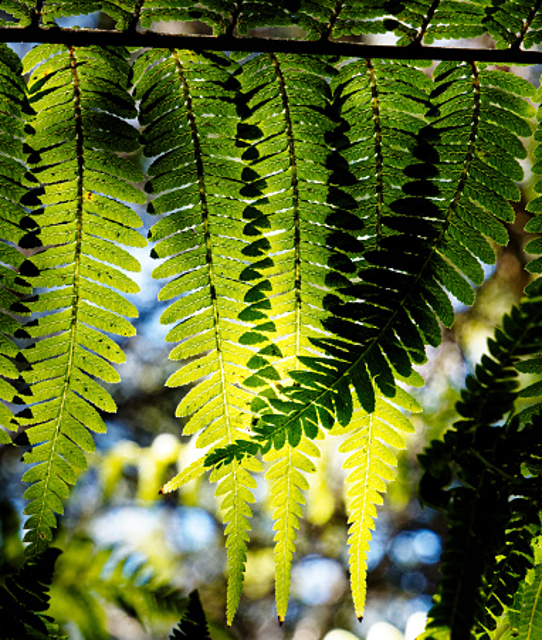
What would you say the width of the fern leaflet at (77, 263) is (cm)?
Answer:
2.7 cm.
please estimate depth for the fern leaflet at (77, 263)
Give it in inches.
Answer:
6.5 in.
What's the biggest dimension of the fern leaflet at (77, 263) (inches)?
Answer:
4.9 in.
